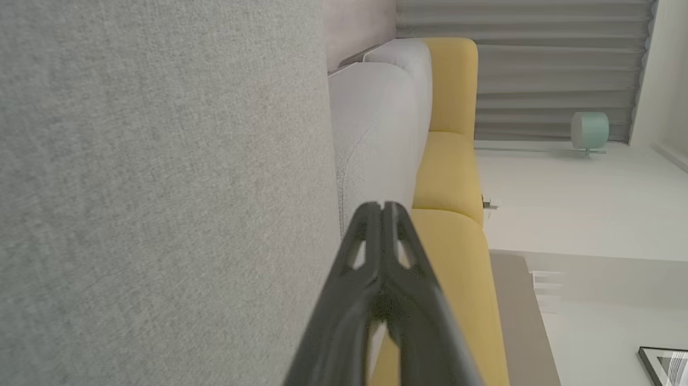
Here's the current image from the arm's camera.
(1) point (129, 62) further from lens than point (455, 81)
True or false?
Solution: False.
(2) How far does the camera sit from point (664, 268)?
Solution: 6 feet.
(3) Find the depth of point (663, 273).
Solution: 6 feet.
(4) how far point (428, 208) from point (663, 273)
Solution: 4 feet.
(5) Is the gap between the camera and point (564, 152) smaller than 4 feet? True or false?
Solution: False.
